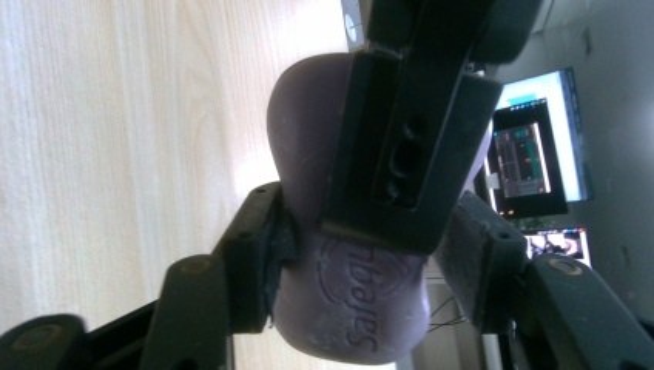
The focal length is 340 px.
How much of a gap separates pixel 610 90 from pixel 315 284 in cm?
396.2

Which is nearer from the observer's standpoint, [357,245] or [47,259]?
[357,245]

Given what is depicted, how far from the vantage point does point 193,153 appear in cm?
23.7

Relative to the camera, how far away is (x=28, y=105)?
0.15 metres

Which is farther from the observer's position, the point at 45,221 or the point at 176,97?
the point at 176,97

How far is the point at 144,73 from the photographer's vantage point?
209 millimetres

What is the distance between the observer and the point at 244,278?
0.07 metres

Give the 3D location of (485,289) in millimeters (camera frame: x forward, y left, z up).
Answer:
(69, -33, -21)

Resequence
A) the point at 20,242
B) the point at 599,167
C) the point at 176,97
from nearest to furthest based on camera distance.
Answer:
1. the point at 20,242
2. the point at 176,97
3. the point at 599,167

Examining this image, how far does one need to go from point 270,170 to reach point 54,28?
18.4cm

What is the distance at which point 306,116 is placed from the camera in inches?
2.94

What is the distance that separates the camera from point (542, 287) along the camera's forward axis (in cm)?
6.1

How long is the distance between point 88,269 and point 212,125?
13.0 centimetres

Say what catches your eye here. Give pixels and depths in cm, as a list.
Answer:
- soap (347, 316): 8.4 cm

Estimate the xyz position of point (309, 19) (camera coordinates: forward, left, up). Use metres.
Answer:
(0.434, 0.021, 0.217)

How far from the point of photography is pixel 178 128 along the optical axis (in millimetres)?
228

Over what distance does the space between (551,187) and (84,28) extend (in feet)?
5.87

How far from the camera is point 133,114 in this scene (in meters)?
0.20
